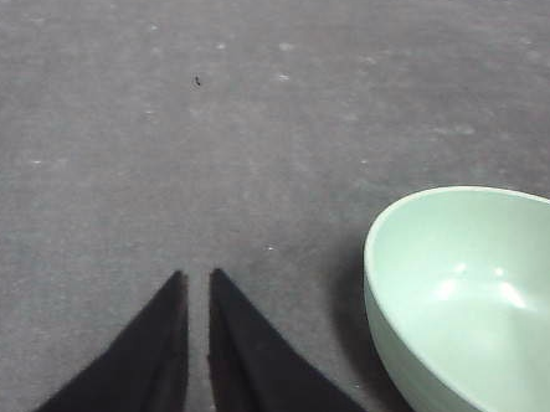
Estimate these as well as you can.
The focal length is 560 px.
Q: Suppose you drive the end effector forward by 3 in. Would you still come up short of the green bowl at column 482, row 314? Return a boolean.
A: True
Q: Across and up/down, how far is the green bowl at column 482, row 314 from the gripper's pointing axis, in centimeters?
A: 13.4 cm right, then 9.7 cm down.
